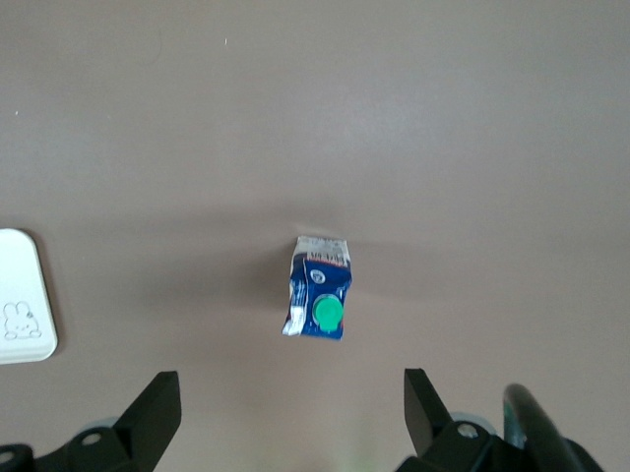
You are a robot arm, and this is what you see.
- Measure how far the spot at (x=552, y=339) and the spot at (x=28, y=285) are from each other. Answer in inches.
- ~33.7 inches
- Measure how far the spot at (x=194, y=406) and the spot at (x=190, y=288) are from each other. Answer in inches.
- ~8.4 inches
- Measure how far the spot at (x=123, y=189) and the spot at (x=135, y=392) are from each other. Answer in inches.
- ~13.6 inches
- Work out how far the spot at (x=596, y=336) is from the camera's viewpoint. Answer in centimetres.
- ~62.3 centimetres
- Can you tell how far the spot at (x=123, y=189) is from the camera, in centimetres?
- ~57.7 centimetres
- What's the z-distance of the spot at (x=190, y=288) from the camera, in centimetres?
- ~60.8 centimetres
